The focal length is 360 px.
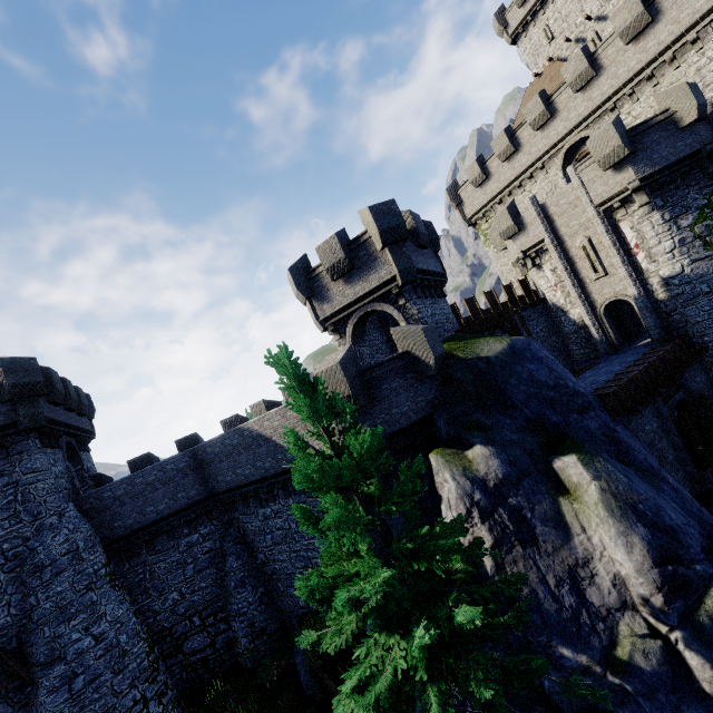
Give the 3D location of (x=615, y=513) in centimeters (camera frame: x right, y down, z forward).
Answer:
(728, 440, 1002)

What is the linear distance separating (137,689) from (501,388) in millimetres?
18735

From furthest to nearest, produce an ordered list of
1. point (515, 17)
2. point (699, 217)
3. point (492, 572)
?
1. point (515, 17)
2. point (699, 217)
3. point (492, 572)

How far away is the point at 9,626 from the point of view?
13.8 m

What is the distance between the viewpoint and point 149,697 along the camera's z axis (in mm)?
14461

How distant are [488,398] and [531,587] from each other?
5885mm

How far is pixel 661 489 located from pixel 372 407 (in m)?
9.55

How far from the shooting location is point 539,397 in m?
13.4

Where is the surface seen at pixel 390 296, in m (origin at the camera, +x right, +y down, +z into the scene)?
(1.59, -2.80, 16.72)

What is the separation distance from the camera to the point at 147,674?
48.6 ft

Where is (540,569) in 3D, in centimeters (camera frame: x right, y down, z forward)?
(518, 599, 1001)

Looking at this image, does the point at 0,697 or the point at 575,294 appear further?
the point at 575,294

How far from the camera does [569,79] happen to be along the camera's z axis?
22344mm

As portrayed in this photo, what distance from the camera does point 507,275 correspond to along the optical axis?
31.3 meters

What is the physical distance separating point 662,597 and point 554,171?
2629cm

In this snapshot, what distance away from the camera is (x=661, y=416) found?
15.9 metres

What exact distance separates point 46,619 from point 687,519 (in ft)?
74.1

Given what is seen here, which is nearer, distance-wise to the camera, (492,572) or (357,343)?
(492,572)

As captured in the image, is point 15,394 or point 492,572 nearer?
point 492,572

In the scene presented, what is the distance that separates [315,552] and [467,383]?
996 centimetres

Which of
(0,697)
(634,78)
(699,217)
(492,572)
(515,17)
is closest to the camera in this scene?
(492,572)

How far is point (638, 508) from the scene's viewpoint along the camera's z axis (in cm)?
1002

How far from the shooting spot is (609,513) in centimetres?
1002
